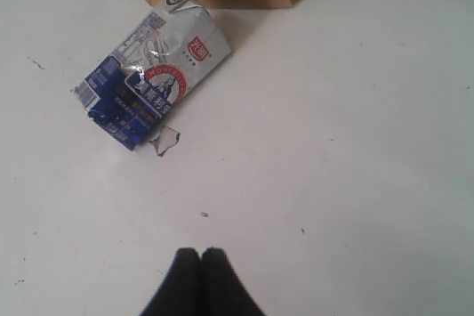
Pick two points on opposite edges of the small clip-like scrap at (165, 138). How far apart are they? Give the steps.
Actual span ≈ 2.0 cm
Opposite edges: (155, 152), (173, 129)
Apparent span = sqrt((173 - 155)^2 + (152 - 129)^2) = 29 px
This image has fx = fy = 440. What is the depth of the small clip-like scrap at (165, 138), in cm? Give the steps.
Depth = focal length * actual span / apparent span = 440 * 2.0 / 29 = 30.3 cm
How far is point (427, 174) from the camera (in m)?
0.205
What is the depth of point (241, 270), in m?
0.230
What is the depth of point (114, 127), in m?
0.289
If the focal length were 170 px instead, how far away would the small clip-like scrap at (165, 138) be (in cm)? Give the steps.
Depth = focal length * actual span / apparent span = 170 * 2.0 / 29 = 11.7 cm
